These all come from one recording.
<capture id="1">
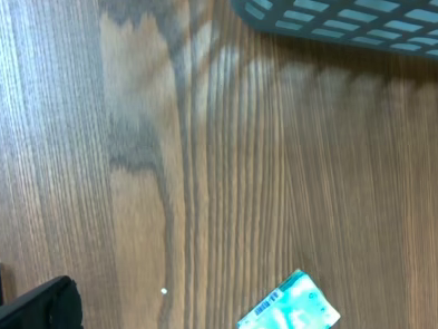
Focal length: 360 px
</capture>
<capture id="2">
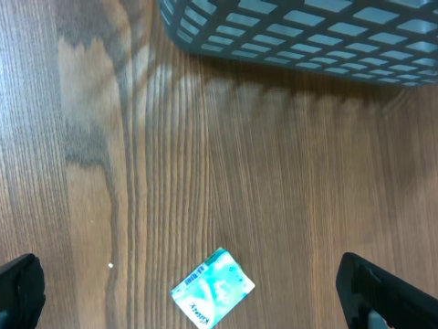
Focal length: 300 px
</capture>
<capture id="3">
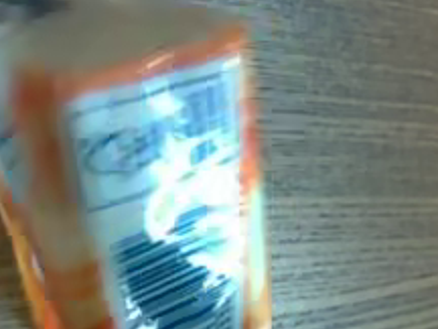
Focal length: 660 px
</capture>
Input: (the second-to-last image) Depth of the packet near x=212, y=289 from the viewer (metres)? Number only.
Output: 0.307
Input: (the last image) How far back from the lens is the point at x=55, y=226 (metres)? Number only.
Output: 0.060
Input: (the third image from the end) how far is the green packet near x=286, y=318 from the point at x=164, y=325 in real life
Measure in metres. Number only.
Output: 0.104
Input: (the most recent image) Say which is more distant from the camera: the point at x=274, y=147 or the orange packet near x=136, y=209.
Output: point at x=274, y=147
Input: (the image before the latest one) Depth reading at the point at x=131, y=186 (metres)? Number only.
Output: 0.304
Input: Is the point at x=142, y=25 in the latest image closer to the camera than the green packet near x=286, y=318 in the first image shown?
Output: Yes
